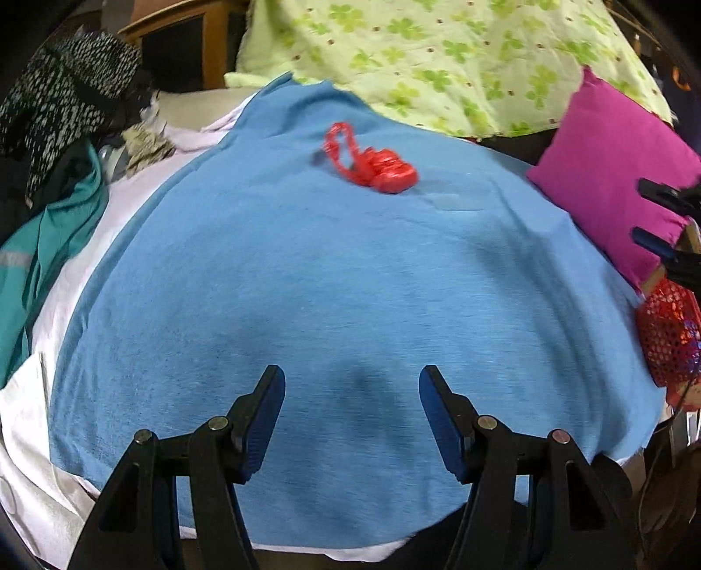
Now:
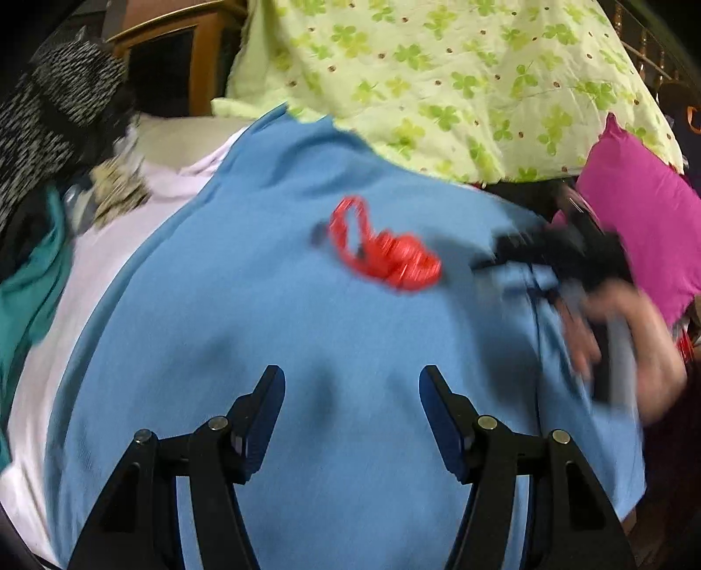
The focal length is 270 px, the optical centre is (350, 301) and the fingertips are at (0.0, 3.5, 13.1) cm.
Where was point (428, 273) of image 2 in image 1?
[405, 175]
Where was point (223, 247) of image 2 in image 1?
[240, 172]
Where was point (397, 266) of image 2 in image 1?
[379, 171]
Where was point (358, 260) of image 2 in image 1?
[349, 170]
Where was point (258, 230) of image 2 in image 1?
[269, 160]
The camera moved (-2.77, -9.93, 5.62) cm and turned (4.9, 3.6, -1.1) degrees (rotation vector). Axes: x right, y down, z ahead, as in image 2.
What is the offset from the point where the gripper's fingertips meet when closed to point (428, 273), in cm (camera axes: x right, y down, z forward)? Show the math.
Match in image 1: (405, 175)
Lens distortion: too large to triangulate
Depth by eye ≈ 26.2 cm
Right of the camera ≈ 7.8 cm
Down from the camera ≈ -2.8 cm
Offset = (right, down, depth) - fingertips = (7.8, -2.8, 26.2) - (0.0, 3.5, 13.1) = (7.8, -6.3, 13.1) cm
Between the fingers? no
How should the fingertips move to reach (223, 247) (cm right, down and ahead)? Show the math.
Match in image 1: (240, 172)
Lens distortion: too large to triangulate
Depth by eye ≈ 27.8 cm
Right of the camera ≈ -14.4 cm
Down from the camera ≈ -6.0 cm
Offset = (right, down, depth) - fingertips = (-14.4, -6.0, 27.8) - (0.0, 3.5, 13.1) = (-14.4, -9.5, 14.7) cm
Between the fingers? no
